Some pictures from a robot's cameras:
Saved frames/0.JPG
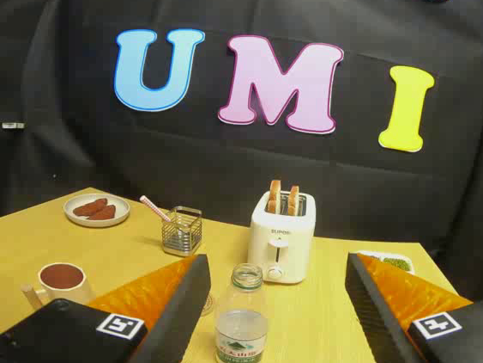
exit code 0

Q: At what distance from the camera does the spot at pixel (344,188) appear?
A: The spot at pixel (344,188) sits about 0.812 m away.
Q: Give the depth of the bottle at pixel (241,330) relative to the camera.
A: I'd say 0.272 m.
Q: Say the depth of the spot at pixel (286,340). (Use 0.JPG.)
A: The spot at pixel (286,340) sits about 0.379 m away.
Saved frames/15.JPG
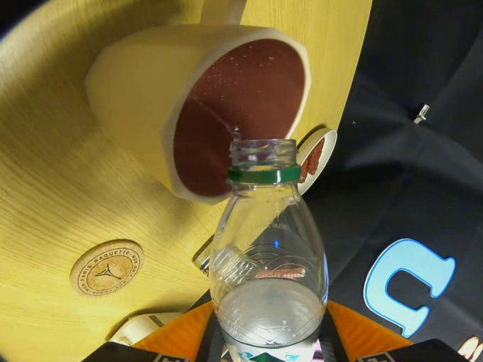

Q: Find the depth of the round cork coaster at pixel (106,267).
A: Approximately 0.207 m.
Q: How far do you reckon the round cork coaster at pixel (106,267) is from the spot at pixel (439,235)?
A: Somewhere around 0.894 m.
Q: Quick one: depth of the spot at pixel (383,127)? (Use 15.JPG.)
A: Estimated at 0.809 m.
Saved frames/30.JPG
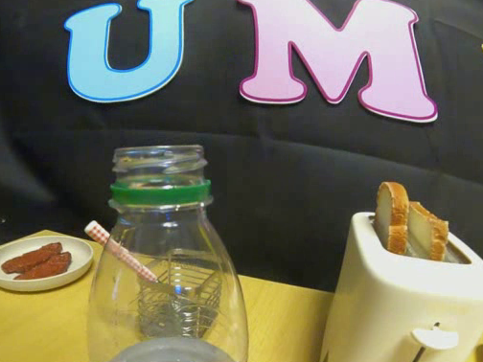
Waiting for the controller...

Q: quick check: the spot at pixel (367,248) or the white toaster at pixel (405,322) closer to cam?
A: It's the white toaster at pixel (405,322).
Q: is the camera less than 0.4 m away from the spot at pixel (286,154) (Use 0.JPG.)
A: Nope.
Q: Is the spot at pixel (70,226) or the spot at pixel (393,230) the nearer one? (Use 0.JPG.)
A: The spot at pixel (70,226) is in front.
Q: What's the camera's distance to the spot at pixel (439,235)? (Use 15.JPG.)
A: Approximately 0.557 m.
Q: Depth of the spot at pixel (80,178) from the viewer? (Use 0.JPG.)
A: That's 1.020 m.
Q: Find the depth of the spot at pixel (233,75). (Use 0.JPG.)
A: The camera is 0.786 m from the spot at pixel (233,75).
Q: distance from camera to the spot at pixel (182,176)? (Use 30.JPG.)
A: Its depth is about 0.089 m.
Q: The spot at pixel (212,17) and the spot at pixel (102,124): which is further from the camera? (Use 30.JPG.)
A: The spot at pixel (102,124) lies farther out.
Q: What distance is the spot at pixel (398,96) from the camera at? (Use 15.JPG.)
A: I'd say 0.750 m.
